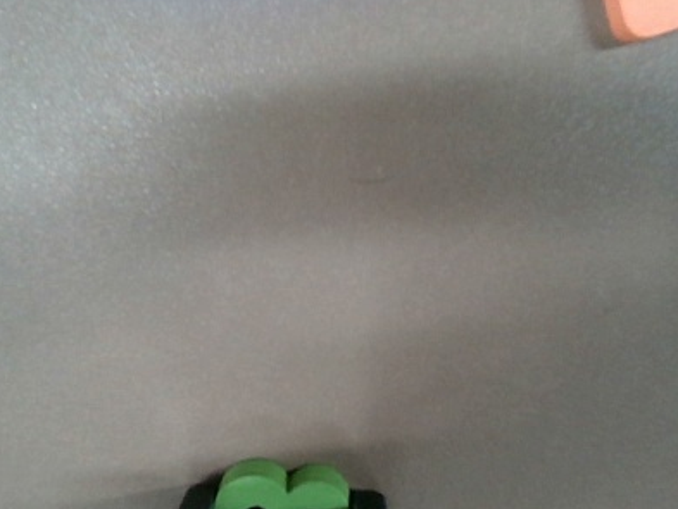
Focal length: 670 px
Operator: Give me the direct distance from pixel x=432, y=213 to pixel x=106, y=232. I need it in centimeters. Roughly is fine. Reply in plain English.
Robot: Close to 7 cm.
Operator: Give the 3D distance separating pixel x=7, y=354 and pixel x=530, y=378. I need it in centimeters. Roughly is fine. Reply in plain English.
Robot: 12 cm
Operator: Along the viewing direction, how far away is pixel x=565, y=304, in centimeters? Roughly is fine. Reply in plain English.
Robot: 14 cm, roughly.
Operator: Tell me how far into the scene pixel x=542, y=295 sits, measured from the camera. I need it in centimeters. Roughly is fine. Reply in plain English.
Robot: Roughly 14 cm from the viewpoint.
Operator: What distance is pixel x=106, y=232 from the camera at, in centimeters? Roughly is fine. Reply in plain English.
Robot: 14 cm from the camera.
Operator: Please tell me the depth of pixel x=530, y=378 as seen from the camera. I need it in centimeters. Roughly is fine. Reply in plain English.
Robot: Depth: 15 cm.
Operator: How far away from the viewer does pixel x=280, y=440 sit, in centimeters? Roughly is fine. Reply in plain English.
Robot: It's roughly 15 cm from the lens.
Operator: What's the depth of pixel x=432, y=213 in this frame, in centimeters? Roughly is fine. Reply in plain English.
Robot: Somewhere near 14 cm.
